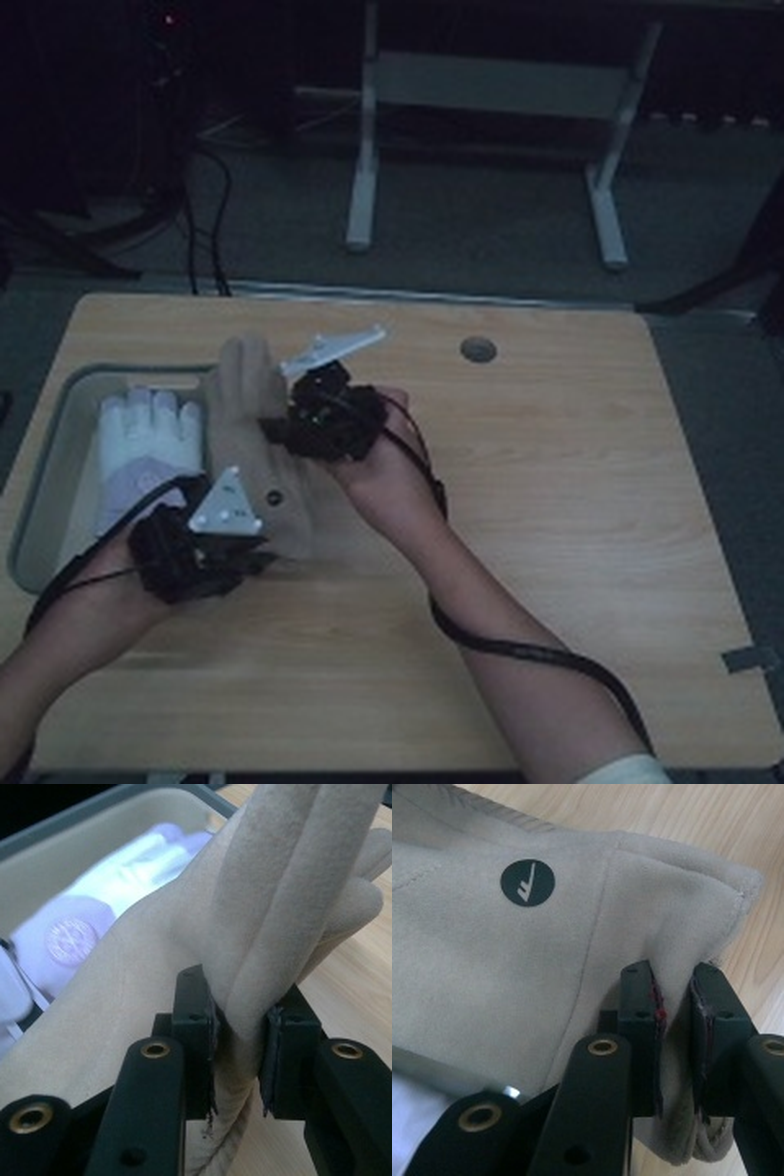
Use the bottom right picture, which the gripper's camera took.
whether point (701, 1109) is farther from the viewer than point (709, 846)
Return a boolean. False
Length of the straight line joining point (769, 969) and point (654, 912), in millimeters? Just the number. 120
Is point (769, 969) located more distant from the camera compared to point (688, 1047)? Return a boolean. True
